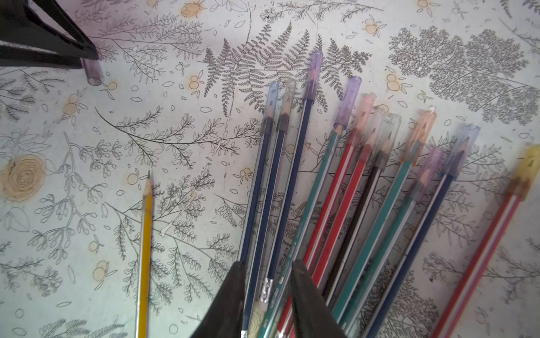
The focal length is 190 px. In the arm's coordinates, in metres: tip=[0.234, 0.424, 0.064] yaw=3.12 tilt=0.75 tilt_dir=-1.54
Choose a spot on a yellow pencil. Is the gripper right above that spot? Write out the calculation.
Yellow pencil: pixel (141, 317)
Spot straight below the gripper: (270, 259)
Offset right in the image ≈ -0.091 m
Offset up in the image ≈ -0.038 m
Image right, in the arm's axes = (cos(yaw), sin(yaw)) = (cos(3.12), sin(3.12)) = (-1.000, 0.022)
Image up, in the arm's axes = (-sin(yaw), cos(yaw)) = (-0.022, -1.000)
Move = offset right × image right + offset up × image up = -0.091 × (-1.000, 0.022) + (-0.038) × (-0.022, -1.000) = (0.092, 0.036) m
Goal = tip + move = (0.234, 0.424) + (0.092, 0.036) = (0.326, 0.460) m
Length of the move = √(0.092² + 0.036²) = 0.099 m
Lined up (within 0.02 m)? 0.099 ≥ 0.02, so no
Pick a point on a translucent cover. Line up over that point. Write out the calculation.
Translucent cover: pixel (467, 137)
Spot straight below the gripper: (270, 259)
Offset right in the image ≈ 0.165 m
Offset up in the image ≈ 0.090 m
Image right, in the arm's axes = (cos(yaw), sin(yaw)) = (cos(3.12), sin(3.12)) = (-1.000, 0.022)
Image up, in the arm's axes = (-sin(yaw), cos(yaw)) = (-0.022, -1.000)
Move = offset right × image right + offset up × image up = 0.165 × (-1.000, 0.022) + 0.090 × (-0.022, -1.000) = (-0.167, -0.086) m
Goal = tip + move = (0.234, 0.424) + (-0.167, -0.086) = (0.067, 0.338) m
Length of the move = √((-0.167)² + (-0.086)²) = 0.188 m
Lined up already (within 0.02 m)? 0.188 ≥ 0.02, so no
